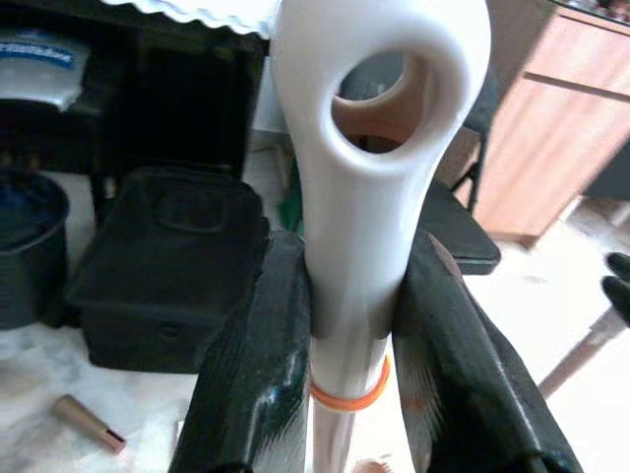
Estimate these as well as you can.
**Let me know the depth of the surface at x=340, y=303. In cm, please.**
7.9

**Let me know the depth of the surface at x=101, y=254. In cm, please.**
82.8

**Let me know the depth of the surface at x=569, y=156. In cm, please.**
135.5

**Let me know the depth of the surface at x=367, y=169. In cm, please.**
6.1

